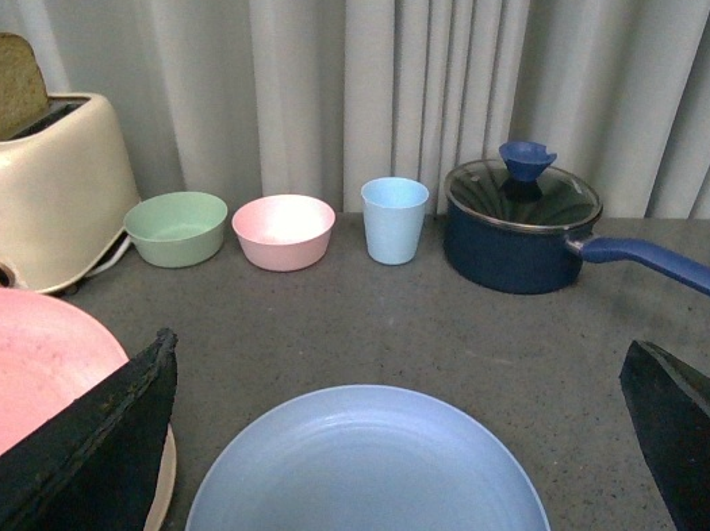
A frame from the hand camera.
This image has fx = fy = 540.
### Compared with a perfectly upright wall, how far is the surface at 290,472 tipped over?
79°

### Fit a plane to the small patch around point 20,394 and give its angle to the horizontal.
46°

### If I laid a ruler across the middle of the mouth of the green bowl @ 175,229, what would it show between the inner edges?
10.8 cm

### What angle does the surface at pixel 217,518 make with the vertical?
46°

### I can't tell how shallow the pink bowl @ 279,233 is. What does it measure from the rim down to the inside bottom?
3.8 cm

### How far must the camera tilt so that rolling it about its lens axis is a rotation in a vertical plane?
34°

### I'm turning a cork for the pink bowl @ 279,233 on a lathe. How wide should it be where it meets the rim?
10.9 cm

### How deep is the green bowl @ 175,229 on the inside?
3.4 cm

